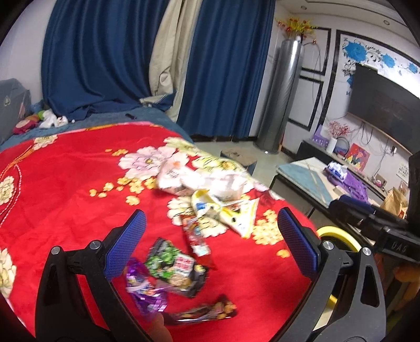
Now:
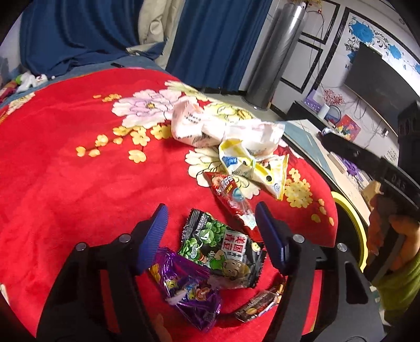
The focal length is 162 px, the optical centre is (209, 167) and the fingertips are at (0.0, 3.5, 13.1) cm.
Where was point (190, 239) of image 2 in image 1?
[153, 256]
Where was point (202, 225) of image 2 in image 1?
[163, 248]
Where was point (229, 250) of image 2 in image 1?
[178, 268]
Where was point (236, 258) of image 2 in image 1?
[183, 273]
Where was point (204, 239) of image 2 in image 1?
[163, 257]
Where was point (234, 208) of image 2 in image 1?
[191, 240]
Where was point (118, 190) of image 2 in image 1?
[114, 221]
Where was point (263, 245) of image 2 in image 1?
[207, 268]
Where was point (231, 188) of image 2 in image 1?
[194, 226]
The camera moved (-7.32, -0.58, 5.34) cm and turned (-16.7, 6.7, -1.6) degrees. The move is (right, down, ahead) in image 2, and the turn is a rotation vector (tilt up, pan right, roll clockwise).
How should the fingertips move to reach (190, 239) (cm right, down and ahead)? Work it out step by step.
Same point in image 1: (153, 256)
Lens distortion: too large to triangulate
Estimated depth ≈ 12.5 cm
Right of the camera ≈ -1.6 cm
Down from the camera ≈ 5.9 cm
From the fingertips = (right, down, depth) - fingertips = (-1.6, 5.9, 12.5) - (0.0, 3.5, 13.1) = (-1.6, 2.4, -0.6) cm
Is that point where the fingertips would close? no
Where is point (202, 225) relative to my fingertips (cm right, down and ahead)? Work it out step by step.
Same point in image 1: (163, 248)
Lens distortion: too large to triangulate
Estimated depth ≈ 13.3 cm
Right of the camera ≈ -0.6 cm
Down from the camera ≈ 5.0 cm
From the fingertips = (right, down, depth) - fingertips = (-0.6, 5.0, 13.3) - (0.0, 3.5, 13.1) = (-0.6, 1.5, 0.2) cm
Is that point where the fingertips would close? maybe
